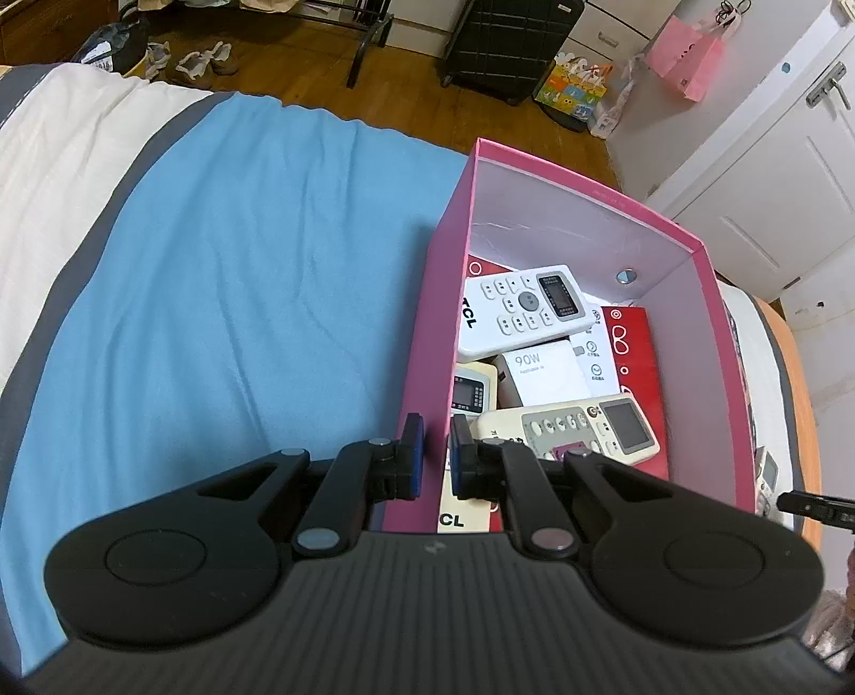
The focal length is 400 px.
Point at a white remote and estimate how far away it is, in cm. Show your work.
Position in the image: (538, 305)
Endpoints: (508, 272), (527, 346)
Size in pixels = √((527 − 508)² + (346 − 272)²) = 76 px
Real size ≈ 5.6 cm
Distance = focal length × real size ÷ size in pixels = 400 × 5.6 ÷ 76 = 29.5 cm
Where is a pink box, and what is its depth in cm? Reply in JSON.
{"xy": [518, 210], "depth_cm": 28.0}
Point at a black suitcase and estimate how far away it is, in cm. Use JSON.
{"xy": [503, 44], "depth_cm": 110.4}
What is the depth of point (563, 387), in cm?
25.8
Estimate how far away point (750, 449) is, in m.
0.194
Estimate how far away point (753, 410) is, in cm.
38.2
